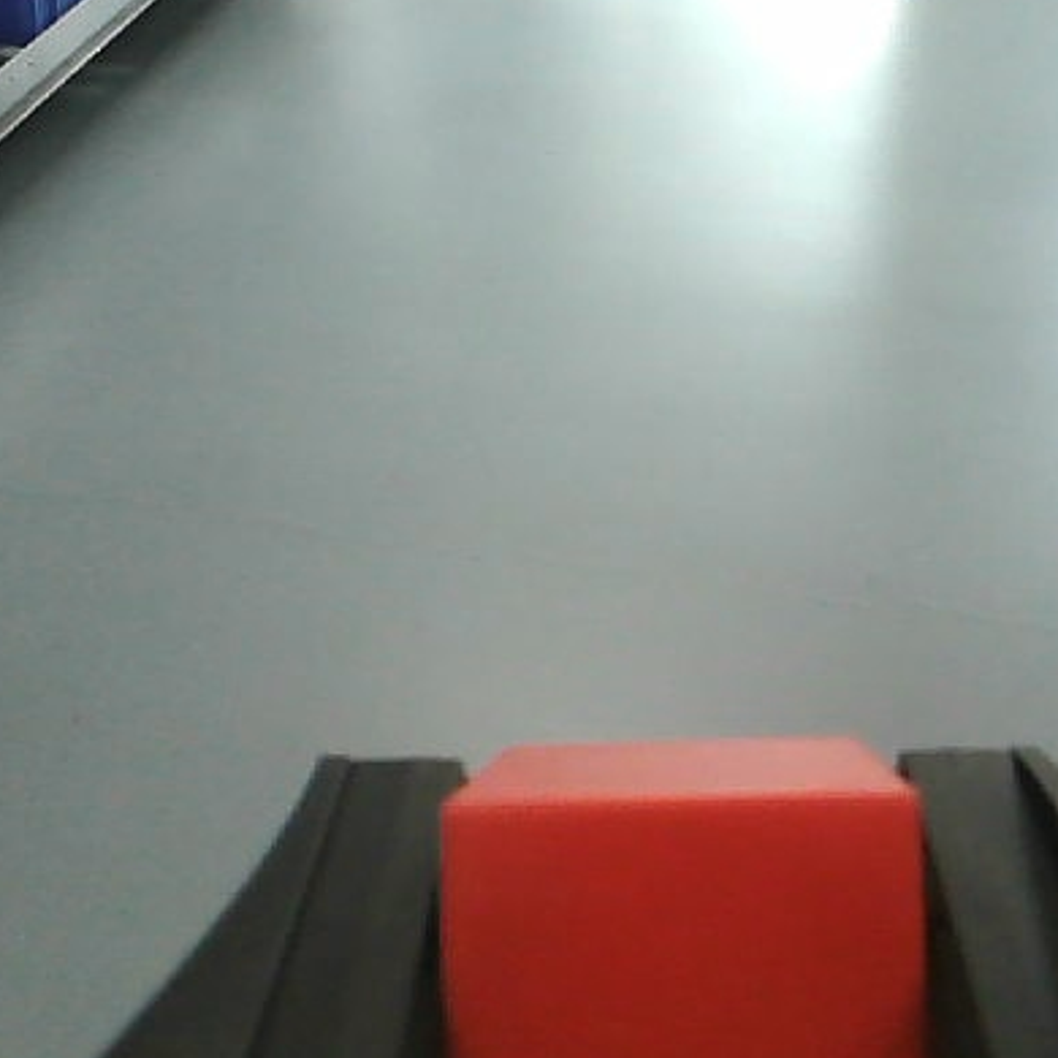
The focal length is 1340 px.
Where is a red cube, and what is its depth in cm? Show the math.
Position in the image: (684, 918)
Edges: (443, 957), (923, 957)
Span in pixels = 923 − 443 = 480 px
Real span ≈ 3.4 cm
Distance = focal length × real span / span in pixels = 1340 × 3.4 / 480 = 9.5 cm
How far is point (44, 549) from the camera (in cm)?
155.6
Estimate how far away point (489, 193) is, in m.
2.215
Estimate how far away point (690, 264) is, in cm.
205.3
